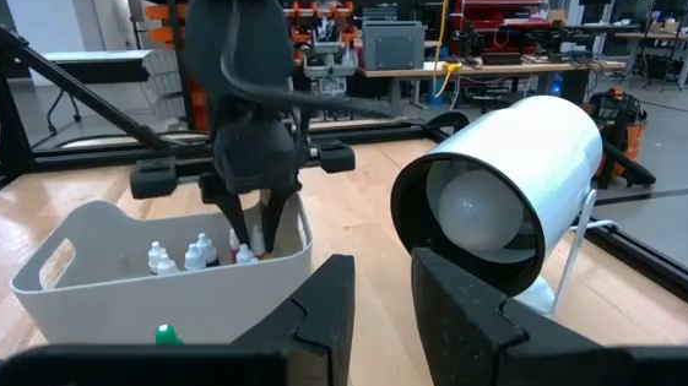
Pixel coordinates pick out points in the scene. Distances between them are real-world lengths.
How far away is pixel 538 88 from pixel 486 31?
680mm

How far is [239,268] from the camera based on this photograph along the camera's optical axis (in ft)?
0.866

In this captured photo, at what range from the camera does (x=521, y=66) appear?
2.341 m

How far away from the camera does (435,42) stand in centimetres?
237.5

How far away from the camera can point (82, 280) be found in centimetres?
33.9

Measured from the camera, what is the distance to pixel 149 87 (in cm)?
235.2

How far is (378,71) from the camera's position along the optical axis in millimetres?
2057

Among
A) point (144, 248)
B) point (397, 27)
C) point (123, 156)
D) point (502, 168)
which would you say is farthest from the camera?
point (397, 27)

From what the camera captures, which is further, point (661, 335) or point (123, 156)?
point (123, 156)

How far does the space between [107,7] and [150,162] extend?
4.471 meters

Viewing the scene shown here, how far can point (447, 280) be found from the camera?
8.3cm

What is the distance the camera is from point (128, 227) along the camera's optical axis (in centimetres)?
37.6

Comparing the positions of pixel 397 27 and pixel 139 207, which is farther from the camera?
pixel 397 27

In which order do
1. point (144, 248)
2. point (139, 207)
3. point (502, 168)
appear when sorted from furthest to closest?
point (139, 207)
point (144, 248)
point (502, 168)

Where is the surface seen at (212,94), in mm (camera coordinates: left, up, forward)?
(80, 60, 242)

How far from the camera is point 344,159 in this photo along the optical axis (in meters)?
0.349

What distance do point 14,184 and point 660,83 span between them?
5.661m

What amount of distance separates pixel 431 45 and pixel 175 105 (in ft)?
5.214

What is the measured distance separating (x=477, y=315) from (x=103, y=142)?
2.581 feet

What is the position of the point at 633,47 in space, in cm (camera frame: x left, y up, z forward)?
(-301.8, 152.1, 410.2)

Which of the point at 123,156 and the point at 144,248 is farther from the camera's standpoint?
the point at 123,156

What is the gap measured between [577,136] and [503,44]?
2798 mm

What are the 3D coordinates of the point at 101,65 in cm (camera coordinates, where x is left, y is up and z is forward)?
(148.2, 77.7, 240.3)
